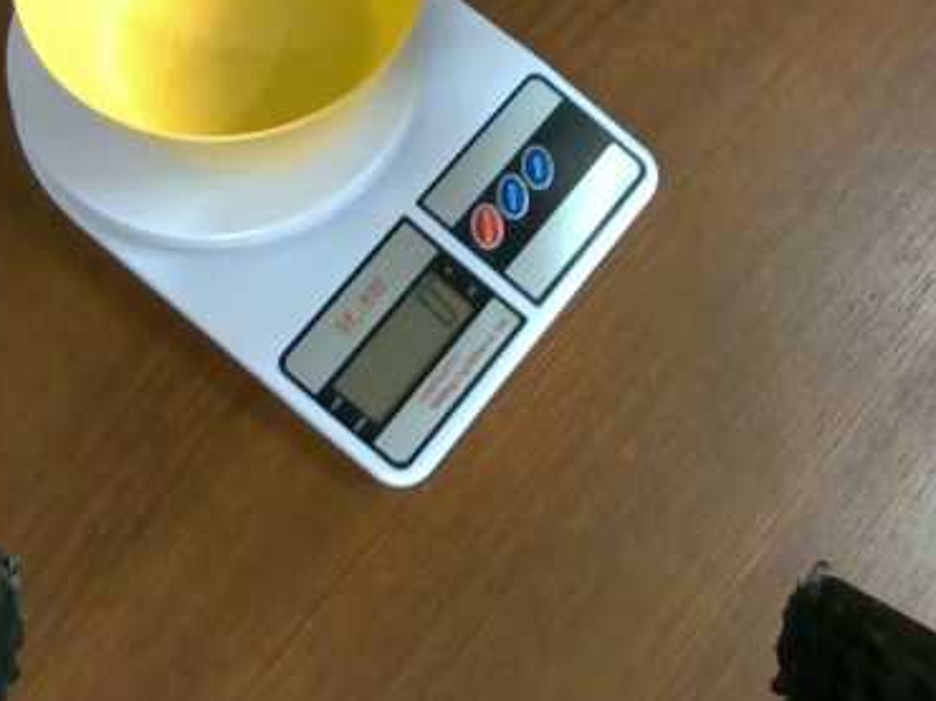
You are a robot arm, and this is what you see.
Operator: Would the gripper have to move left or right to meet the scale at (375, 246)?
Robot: left
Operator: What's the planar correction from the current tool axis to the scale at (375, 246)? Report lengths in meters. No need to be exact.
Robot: 0.01 to the left and 0.03 down
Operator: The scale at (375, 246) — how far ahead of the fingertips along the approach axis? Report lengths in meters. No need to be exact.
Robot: 0.19
